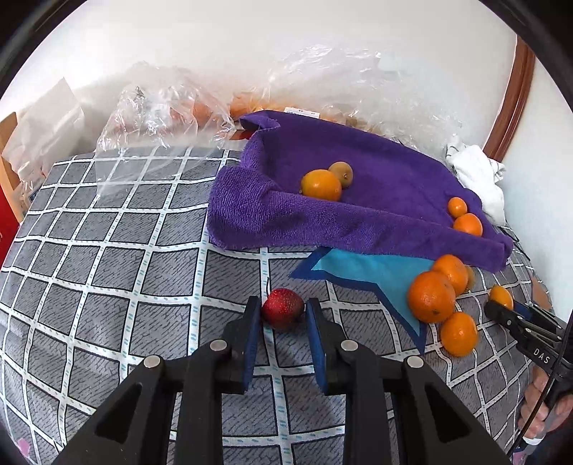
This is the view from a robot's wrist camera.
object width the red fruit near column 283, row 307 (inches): 0.8
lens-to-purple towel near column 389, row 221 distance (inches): 5.8
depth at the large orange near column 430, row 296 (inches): 4.8
